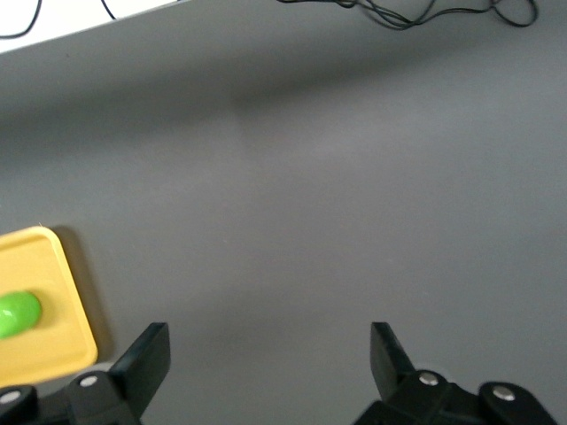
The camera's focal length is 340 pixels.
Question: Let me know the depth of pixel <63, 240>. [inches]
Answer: 23.8

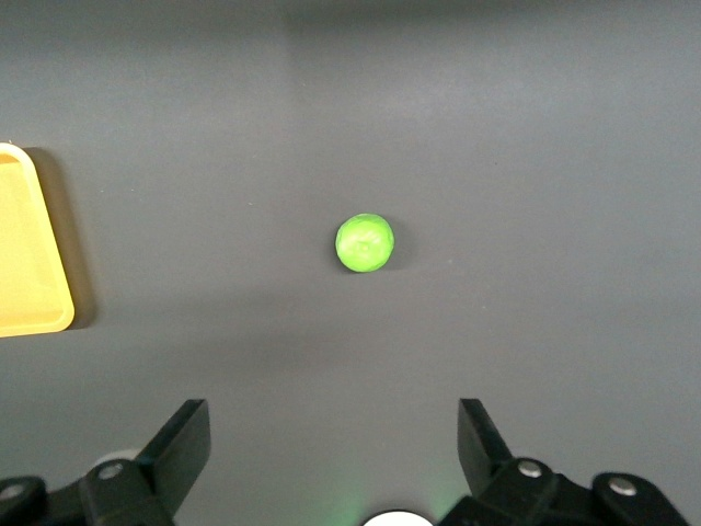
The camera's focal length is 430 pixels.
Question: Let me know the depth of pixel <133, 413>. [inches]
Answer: 26.0

